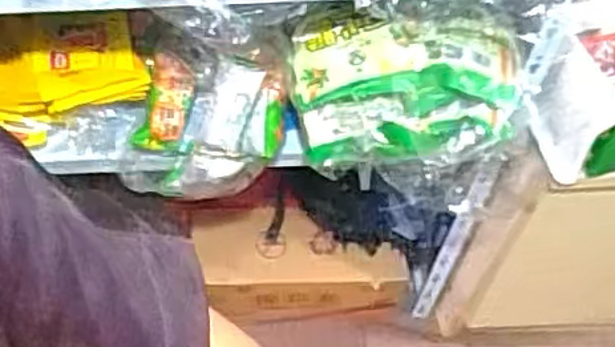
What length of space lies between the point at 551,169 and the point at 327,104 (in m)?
0.310

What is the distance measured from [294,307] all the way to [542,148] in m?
0.629

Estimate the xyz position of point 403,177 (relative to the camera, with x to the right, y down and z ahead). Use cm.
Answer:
(13.4, 0.3, 121.3)

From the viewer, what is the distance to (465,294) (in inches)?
60.98

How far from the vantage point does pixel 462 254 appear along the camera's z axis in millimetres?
1498

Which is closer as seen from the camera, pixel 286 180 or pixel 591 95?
pixel 591 95

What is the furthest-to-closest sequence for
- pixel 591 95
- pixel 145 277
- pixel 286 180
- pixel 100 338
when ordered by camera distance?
pixel 286 180
pixel 591 95
pixel 145 277
pixel 100 338

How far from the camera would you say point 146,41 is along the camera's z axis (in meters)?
1.162

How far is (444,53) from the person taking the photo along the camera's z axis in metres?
1.094

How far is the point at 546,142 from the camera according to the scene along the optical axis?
43.83 inches

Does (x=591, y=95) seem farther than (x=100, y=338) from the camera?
Yes

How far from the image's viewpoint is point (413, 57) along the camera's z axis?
43.14 inches

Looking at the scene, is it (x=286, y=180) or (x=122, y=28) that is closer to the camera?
(x=122, y=28)

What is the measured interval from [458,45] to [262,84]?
26.0 cm

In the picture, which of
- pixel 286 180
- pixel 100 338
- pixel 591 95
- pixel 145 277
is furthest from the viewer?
pixel 286 180

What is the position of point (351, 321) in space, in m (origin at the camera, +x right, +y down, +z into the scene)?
(0.078, 0.281, 1.632)

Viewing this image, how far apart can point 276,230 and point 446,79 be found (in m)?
0.593

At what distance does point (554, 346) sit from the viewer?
1660 mm

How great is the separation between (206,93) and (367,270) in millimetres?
555

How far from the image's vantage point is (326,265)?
5.064ft

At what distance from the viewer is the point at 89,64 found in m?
1.093

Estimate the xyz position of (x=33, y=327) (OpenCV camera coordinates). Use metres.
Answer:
(-0.092, 0.052, 0.266)

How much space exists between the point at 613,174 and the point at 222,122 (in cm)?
53.3
